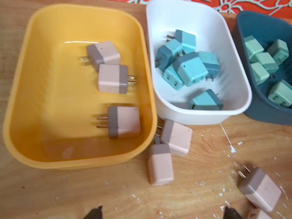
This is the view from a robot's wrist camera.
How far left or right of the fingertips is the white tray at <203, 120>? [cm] About 6.7 centimeters to the right, I think.
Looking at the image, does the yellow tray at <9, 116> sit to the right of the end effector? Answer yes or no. no
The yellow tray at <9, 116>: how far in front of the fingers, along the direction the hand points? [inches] Approximately 4.1 inches.
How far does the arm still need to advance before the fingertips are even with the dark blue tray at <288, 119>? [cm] Roughly 21.5 centimeters ahead of the tips.
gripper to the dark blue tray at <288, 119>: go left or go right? Right, no doubt.
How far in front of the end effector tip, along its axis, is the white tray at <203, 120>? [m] Close to 0.181 meters.
